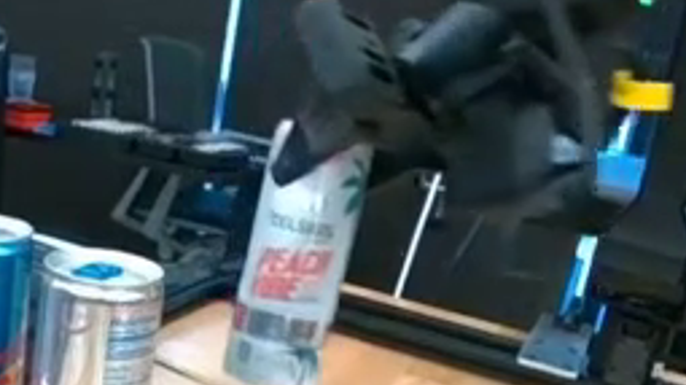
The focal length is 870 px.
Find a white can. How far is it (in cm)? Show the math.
Position in the image: (313, 211)
Edge pixels: (248, 246), (345, 268)
Apparent size = sqrt((345 - 248)^2 + (268 - 246)^2) = 99 px
Actual size: about 5.6 cm
Distance = focal length * actual size / apparent size = 870 * 5.6 / 99 = 49.2 cm
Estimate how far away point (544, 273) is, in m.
1.095
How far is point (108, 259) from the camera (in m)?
0.393
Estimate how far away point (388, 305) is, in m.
0.869
